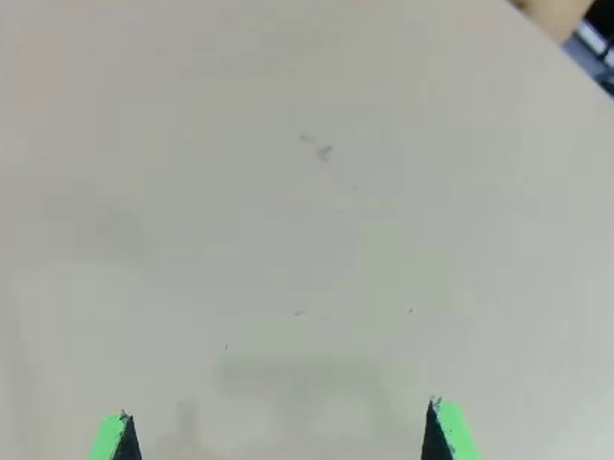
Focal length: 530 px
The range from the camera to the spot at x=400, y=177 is 303 millimeters.
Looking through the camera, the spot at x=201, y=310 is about 263 millimeters away.
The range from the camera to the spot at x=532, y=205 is 319 millimeters.
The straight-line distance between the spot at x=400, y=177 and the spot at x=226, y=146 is 99 millimeters.
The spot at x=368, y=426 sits 269 millimeters from the camera.
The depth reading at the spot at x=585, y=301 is 315 millimeters.
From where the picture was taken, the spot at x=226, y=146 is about 284 millimeters away.
